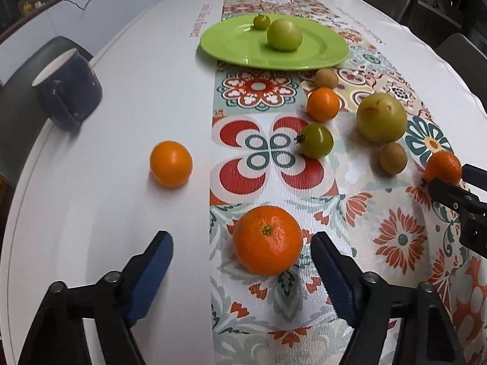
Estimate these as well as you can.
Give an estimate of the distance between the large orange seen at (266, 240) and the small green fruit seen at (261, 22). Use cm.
34.0 cm
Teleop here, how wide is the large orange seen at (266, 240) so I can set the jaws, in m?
0.039 m
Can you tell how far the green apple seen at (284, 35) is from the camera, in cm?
23.2 cm
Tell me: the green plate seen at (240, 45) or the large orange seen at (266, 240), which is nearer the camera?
the large orange
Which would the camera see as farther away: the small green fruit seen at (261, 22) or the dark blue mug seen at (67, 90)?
the small green fruit
